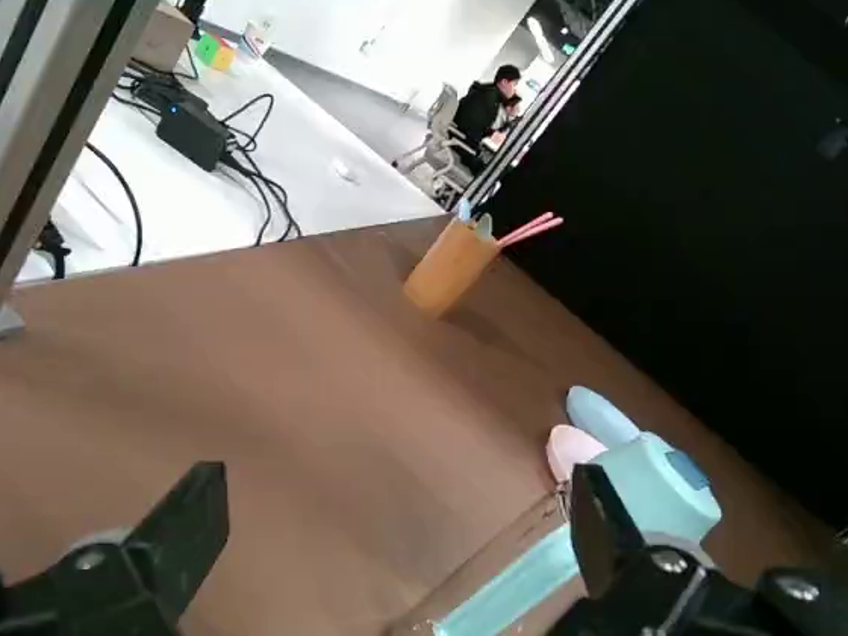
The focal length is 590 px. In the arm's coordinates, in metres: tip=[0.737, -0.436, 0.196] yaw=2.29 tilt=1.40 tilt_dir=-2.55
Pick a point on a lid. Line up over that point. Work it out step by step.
Lid: pixel (656, 477)
Spot straight below the gripper: below the picture
Gap right in the picture ~ 0.137 m
Gap up in the picture ~ 0.101 m
Picture right, in the arm's axes = (cos(yaw), sin(yaw)) = (cos(2.29), sin(2.29)) = (-0.659, 0.752)
Picture up, in the arm's axes = (-sin(yaw), cos(yaw)) = (-0.752, -0.659)
Move = gap right * picture right + gap up * picture up = 0.137 * (-0.659, 0.752) + 0.101 * (-0.752, -0.659) = (-0.166, 0.036) m
Target = tip + move = (0.737, -0.436) + (-0.166, 0.036) = (0.571, -0.400) m
Distance to move = sqrt((-0.166)**2 + 0.036**2) = 0.170 m
Lined up before the move (within 0.02 m)? 0.170 >= 0.02, so no
